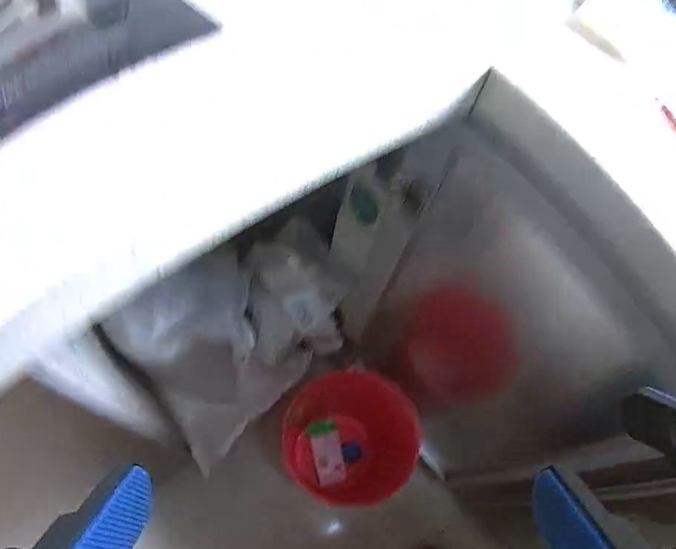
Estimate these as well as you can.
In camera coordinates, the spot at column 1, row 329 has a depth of 14.8 centimetres.
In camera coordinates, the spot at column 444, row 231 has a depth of 40.3 centimetres.
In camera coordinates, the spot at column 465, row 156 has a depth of 32.4 centimetres.
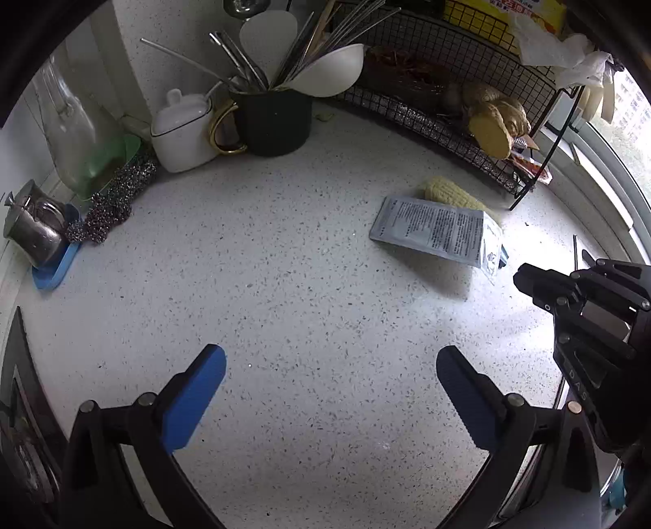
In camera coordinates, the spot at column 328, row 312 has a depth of 18.9 centimetres.
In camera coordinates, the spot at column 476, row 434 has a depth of 6.2 centimetres.
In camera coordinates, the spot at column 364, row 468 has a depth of 14.1 centimetres.
